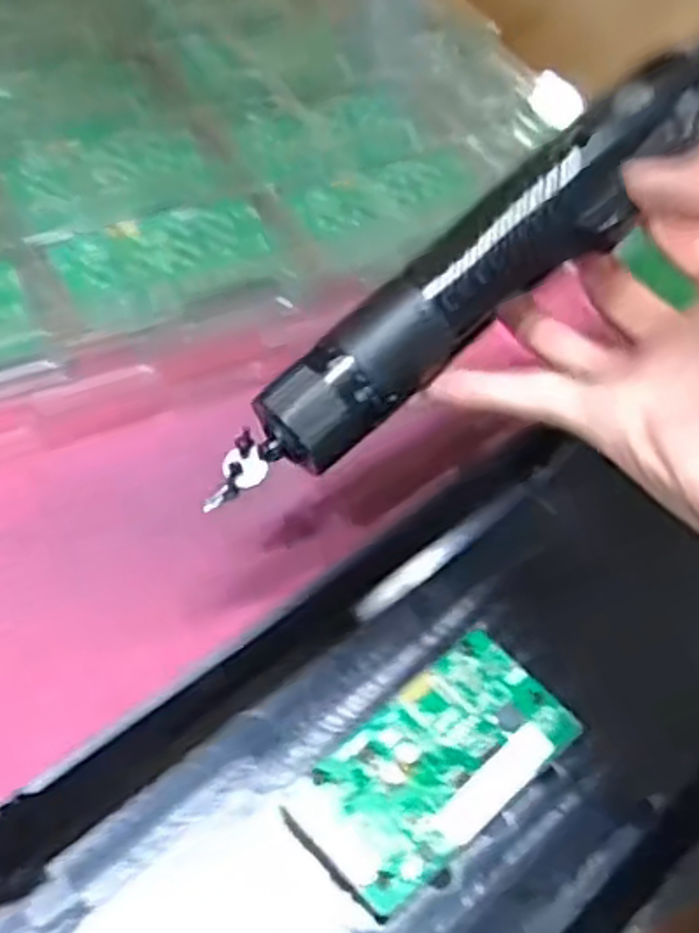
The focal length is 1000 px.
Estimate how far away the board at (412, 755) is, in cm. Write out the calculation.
Edge pixels: (325, 868), (532, 675)
True size: about 9.2 cm
Size in pixels = sqrt((532 - 325)^2 + (868 - 675)^2) = 283 px
Depth = focal length * true size / size in pixels = 1000 * 9.2 / 283 = 32.5 cm
